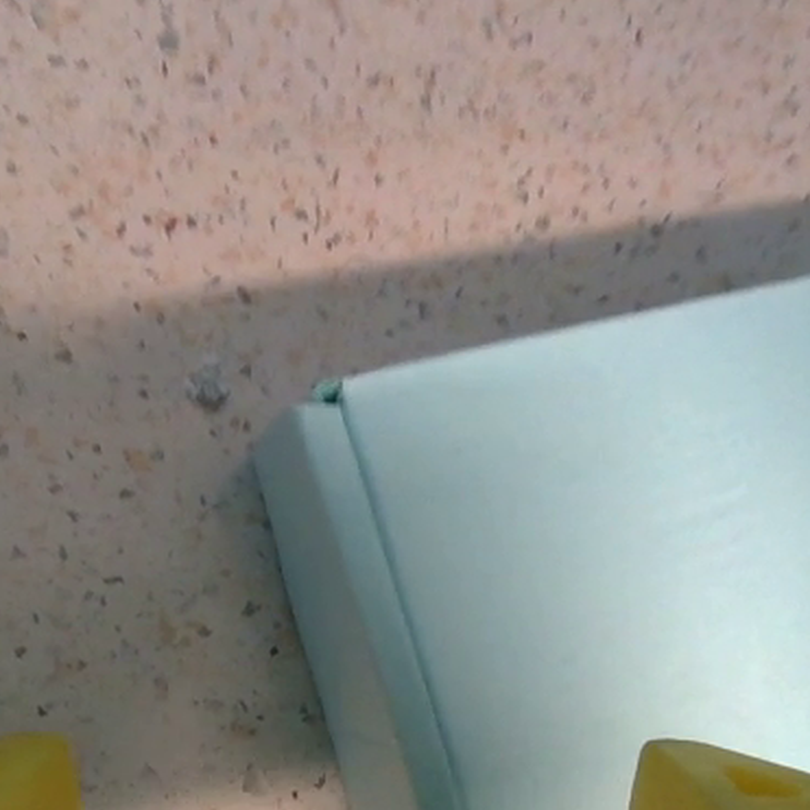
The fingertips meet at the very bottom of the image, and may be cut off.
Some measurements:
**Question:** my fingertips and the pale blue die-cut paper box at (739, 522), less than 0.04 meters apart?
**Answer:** No.

